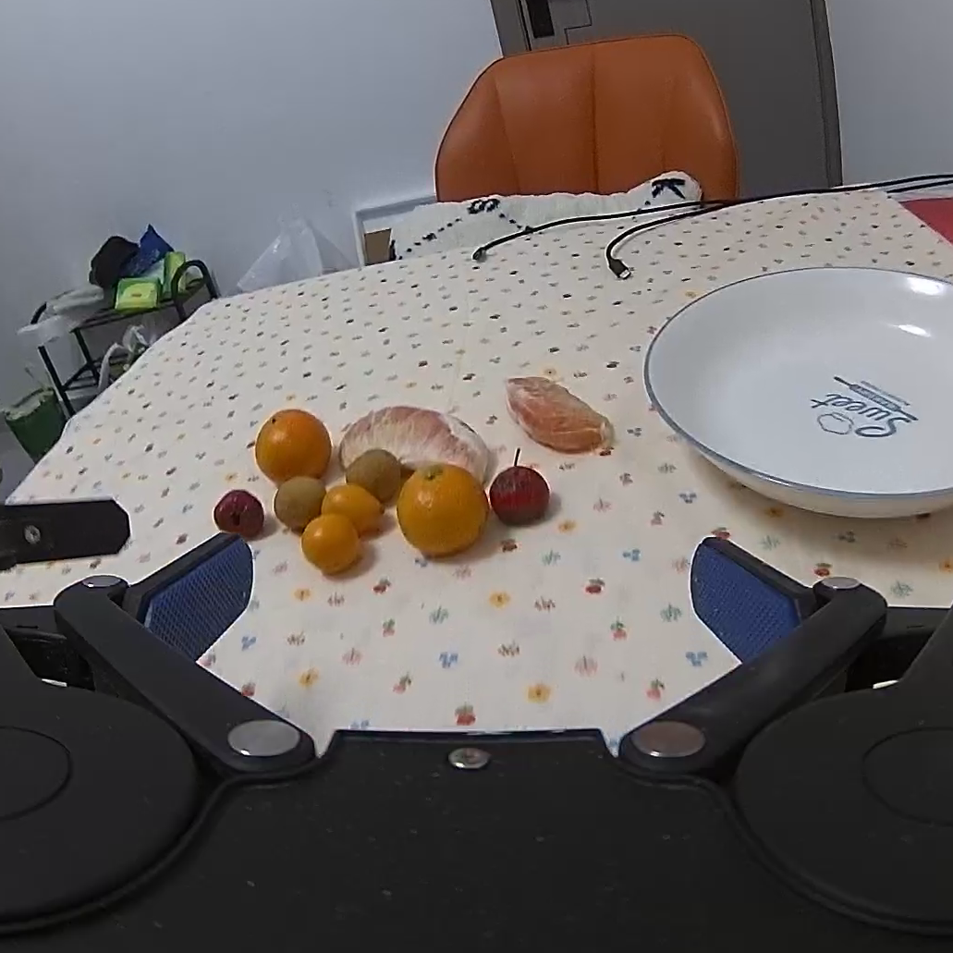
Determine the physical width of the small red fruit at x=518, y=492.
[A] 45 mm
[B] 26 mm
B
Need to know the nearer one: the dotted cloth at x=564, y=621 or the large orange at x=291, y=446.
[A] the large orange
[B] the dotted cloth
B
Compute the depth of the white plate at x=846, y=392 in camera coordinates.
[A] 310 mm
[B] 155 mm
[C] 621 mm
A
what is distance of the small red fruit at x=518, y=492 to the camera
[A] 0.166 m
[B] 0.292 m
B
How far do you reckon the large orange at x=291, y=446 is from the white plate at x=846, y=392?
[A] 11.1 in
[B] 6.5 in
A
